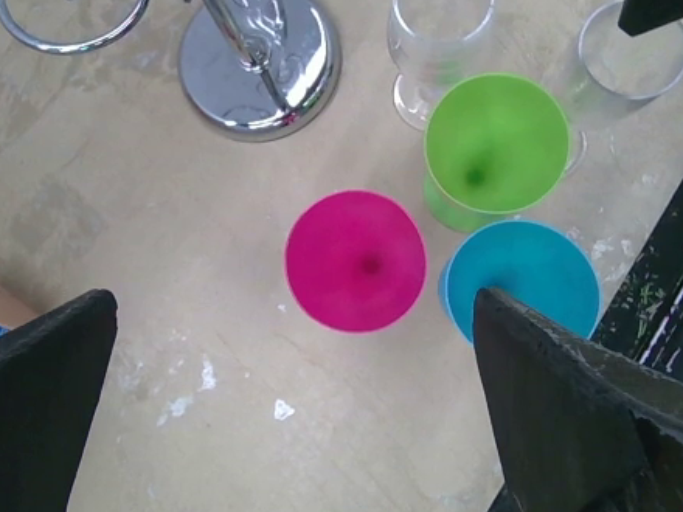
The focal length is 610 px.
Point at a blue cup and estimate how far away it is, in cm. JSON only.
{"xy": [523, 258], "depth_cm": 38.9}
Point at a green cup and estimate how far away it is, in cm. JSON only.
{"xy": [499, 132], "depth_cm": 41.1}
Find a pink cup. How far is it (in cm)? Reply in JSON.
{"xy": [354, 258], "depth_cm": 36.0}
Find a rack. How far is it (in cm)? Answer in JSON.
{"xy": [261, 86], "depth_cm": 52.7}
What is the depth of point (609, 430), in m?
0.08
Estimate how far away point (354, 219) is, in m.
0.37
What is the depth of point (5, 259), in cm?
56.0
